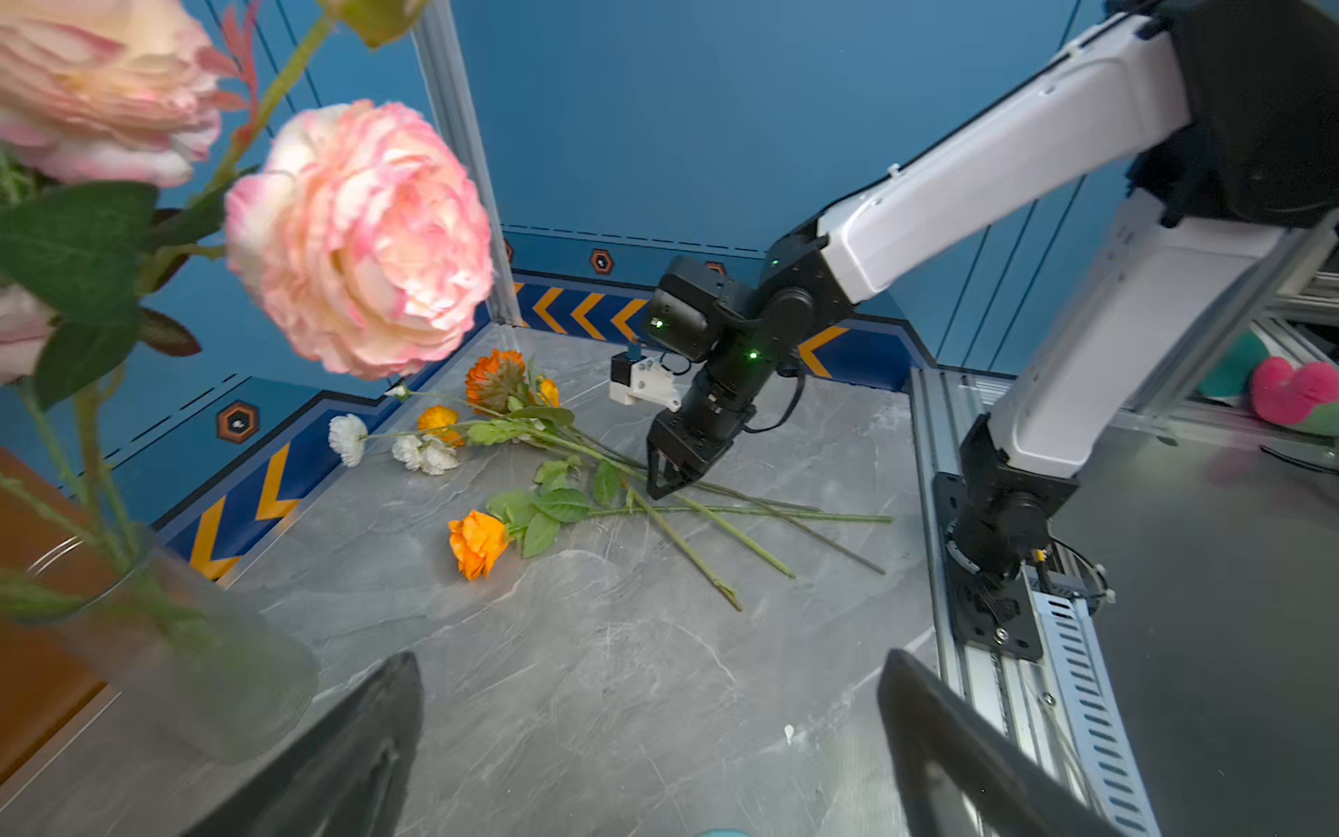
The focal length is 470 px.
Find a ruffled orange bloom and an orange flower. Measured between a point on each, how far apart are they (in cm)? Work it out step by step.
Ruffled orange bloom: at (495, 379), depth ≈ 61.2 cm
Orange flower: at (481, 542), depth ≈ 48.3 cm
Difference across the image ≈ 16.7 cm
Depth difference = 61.2 − 48.3 = 12.9 cm
Total distance = √(difference across the image² + depth difference²) = √(16.7² + 12.9²) = 21.1 cm
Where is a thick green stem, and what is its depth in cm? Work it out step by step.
Location: (727, 591)
Edge pixels: (624, 484), (741, 606)
Size in pixels = √((741 − 624)² + (606 − 484)²) = 169 px
Actual size ≈ 17.9 cm
Depth = focal length × actual size ÷ size in pixels = 470 × 17.9 ÷ 169 = 49.8 cm
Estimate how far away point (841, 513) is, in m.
0.541
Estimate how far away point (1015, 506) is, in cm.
39.2
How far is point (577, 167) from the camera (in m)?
0.726
